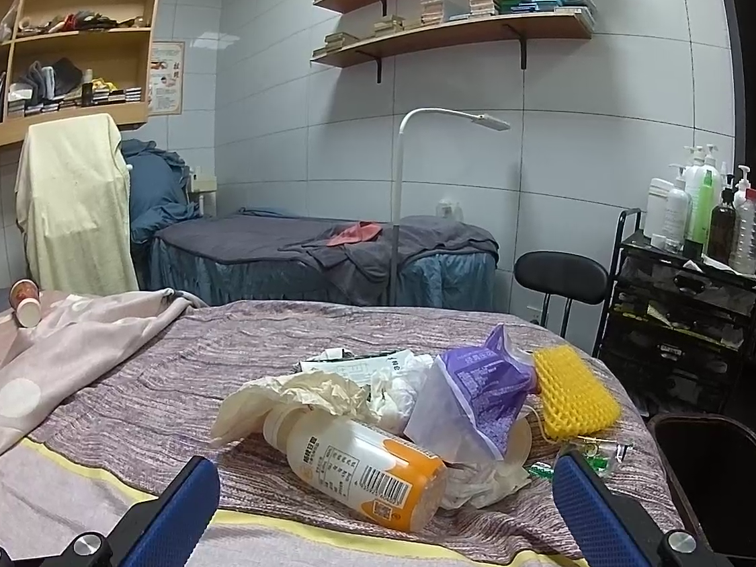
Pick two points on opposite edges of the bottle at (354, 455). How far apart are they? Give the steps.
True span ~ 5.6 cm
Edges: (335, 499), (368, 426)
Span in the image = sqrt((368 - 335)**2 + (499 - 426)**2) = 80 px
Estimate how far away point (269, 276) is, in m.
1.160
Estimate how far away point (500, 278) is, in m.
1.475
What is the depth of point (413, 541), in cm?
23.9
